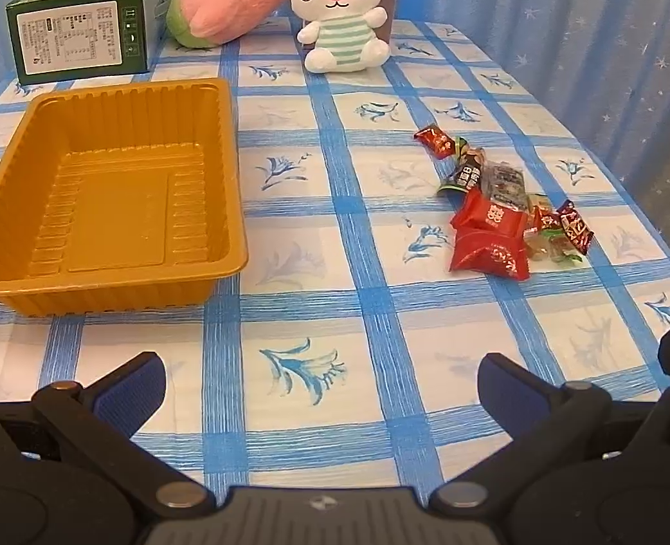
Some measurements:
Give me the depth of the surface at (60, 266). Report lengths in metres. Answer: 0.354 m
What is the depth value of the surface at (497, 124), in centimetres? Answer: 57.4 cm
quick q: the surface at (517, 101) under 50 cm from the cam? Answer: No
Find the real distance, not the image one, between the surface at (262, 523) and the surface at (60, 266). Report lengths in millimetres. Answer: 371 mm
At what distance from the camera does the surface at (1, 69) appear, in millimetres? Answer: 969 mm
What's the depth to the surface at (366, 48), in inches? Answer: 23.2 in
